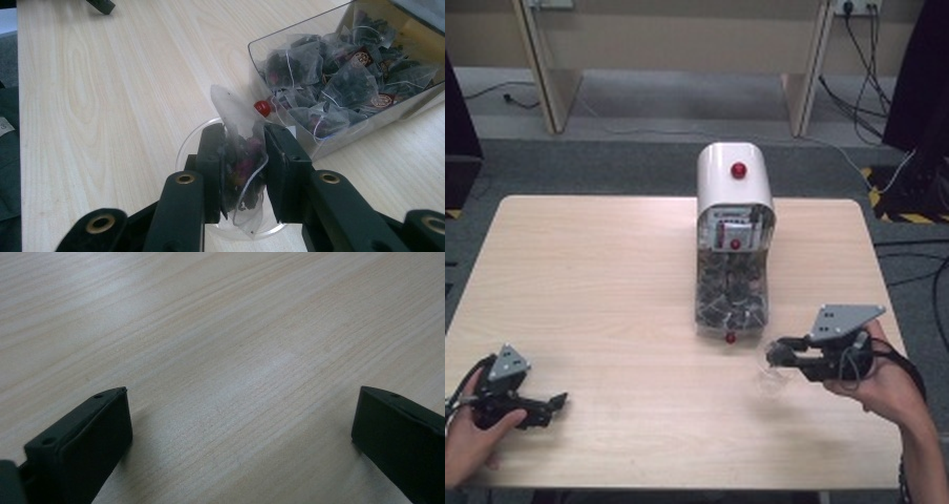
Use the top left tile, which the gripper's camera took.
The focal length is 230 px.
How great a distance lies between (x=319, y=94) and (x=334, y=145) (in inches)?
2.19

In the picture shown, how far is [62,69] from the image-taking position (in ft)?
0.923

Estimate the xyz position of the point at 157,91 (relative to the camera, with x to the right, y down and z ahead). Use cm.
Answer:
(-7.6, -4.0, 26.7)

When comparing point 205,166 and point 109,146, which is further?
point 109,146

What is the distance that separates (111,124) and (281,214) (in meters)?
0.217

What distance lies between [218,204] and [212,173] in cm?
1.1

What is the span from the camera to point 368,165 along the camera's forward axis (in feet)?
0.754

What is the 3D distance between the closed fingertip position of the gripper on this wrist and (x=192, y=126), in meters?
0.138

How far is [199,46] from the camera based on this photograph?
0.314m

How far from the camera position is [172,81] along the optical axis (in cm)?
27.7

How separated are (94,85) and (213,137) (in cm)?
23.6

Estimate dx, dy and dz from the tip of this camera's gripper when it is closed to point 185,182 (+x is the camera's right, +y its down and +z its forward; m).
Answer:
(-0.020, 0.010, -0.044)

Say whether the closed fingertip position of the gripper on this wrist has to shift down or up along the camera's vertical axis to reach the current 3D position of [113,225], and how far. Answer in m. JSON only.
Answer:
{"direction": "down", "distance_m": 0.018}

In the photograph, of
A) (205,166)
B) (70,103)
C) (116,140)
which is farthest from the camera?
(70,103)

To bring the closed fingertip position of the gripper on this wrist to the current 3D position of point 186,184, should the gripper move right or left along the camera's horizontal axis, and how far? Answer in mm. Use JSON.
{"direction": "left", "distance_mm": 19}

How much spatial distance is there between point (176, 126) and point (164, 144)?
24 mm

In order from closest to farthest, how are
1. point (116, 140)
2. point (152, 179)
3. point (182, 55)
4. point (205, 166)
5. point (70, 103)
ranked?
point (205, 166), point (152, 179), point (116, 140), point (70, 103), point (182, 55)

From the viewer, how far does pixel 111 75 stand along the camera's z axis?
0.913 ft

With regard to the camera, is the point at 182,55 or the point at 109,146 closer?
the point at 109,146

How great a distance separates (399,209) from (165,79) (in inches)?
10.91

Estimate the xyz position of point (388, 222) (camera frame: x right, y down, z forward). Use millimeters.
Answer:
(46, 26, 62)

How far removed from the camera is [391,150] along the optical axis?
0.240 m

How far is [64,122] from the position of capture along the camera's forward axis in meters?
0.243

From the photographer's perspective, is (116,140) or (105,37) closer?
(116,140)

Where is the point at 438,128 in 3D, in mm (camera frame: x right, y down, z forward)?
(247, 3, 260)

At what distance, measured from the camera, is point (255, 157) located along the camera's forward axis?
9.1 centimetres

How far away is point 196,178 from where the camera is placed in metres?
0.070
